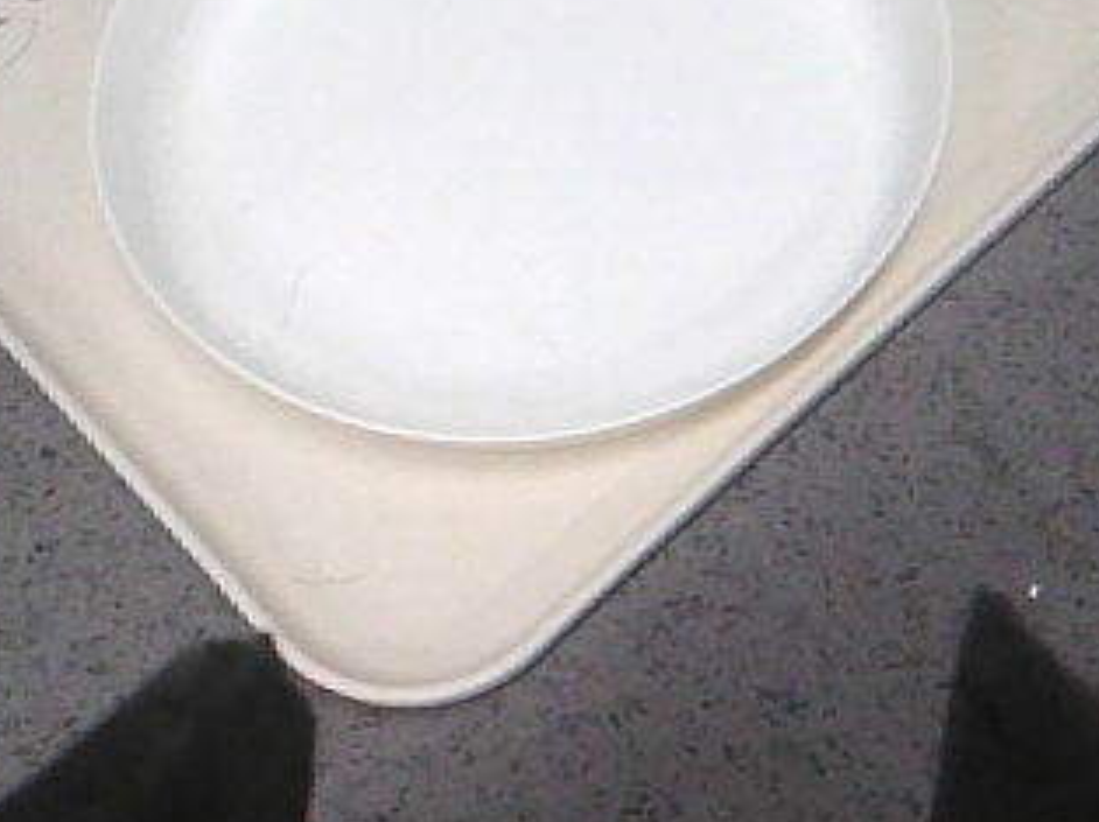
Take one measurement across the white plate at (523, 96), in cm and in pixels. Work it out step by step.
Actual size ≈ 18.4 cm
Edges: (94, 140), (951, 55)
Size in pixels = √((951 - 94)² + (140 - 55)²) = 861 px
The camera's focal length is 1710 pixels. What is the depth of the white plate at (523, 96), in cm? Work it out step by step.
Distance = focal length × actual size / size in pixels = 1710 × 18.4 / 861 = 36.5 cm
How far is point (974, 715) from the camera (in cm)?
11.3
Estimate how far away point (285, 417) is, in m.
0.352
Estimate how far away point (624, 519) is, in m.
0.335
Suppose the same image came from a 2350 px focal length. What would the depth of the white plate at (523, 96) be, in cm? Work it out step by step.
Distance = focal length × actual size / size in pixels = 2350 × 18.4 / 861 = 50.2 cm
